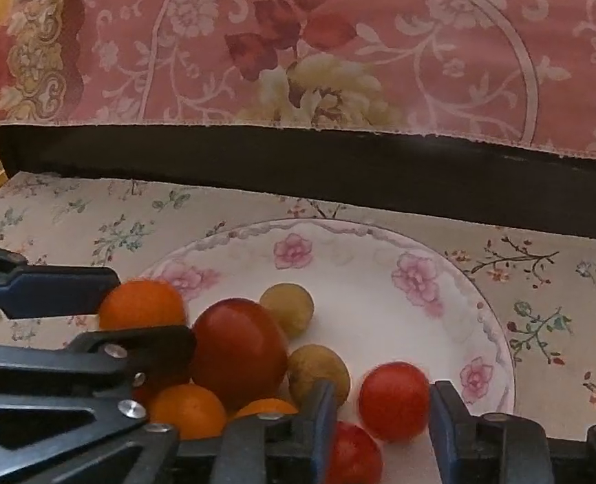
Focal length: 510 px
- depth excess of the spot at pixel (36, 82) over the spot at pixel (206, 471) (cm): 29
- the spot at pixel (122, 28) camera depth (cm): 33
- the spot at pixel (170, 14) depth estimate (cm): 31
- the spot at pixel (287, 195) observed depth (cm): 33
